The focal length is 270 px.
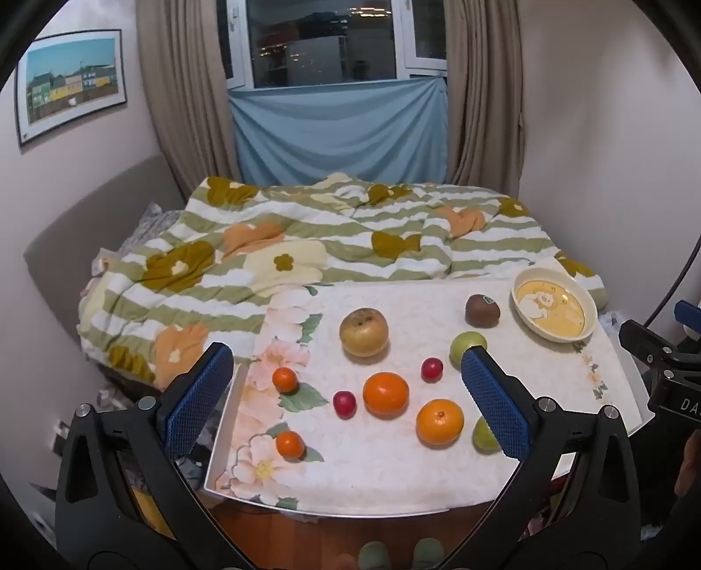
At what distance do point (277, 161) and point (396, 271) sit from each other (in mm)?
1200

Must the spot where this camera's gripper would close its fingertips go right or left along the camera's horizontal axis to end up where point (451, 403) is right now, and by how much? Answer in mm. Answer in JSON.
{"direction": "right", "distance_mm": 123}

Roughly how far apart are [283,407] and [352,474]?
133mm

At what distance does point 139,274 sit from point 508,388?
41.09 inches

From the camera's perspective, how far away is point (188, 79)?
1.002m

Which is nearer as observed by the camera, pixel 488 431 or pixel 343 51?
pixel 488 431

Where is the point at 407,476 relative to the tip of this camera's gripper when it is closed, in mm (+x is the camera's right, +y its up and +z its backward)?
(69, -209, -111)

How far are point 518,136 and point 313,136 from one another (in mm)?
1207

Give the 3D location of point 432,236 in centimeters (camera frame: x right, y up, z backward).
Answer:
(28.0, 10.8, -87.8)

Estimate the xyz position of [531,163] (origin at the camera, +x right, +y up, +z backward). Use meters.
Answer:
(0.994, 0.574, -1.146)

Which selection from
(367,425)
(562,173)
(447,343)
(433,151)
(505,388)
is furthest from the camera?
(433,151)

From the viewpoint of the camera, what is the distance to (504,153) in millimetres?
1306

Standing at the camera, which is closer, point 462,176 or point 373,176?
point 462,176

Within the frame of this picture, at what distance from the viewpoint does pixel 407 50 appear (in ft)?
3.736

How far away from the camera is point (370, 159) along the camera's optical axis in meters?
1.557

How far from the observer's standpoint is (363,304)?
1.574ft

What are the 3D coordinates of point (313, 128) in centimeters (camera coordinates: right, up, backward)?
(-20.9, 83.2, -144.4)

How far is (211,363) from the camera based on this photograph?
0.090m

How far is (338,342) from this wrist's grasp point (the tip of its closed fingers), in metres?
0.297

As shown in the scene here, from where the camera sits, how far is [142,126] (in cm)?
107.8

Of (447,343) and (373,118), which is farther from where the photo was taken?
(373,118)

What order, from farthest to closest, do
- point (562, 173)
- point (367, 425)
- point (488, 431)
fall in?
point (562, 173) > point (367, 425) > point (488, 431)

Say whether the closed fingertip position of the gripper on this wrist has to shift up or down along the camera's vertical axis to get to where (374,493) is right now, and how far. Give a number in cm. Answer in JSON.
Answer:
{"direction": "down", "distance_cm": 22.2}

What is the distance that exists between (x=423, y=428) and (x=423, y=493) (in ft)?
0.282

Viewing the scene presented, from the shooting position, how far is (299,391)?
1.144 ft

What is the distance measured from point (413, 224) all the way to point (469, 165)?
0.719m

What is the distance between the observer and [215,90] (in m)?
1.075
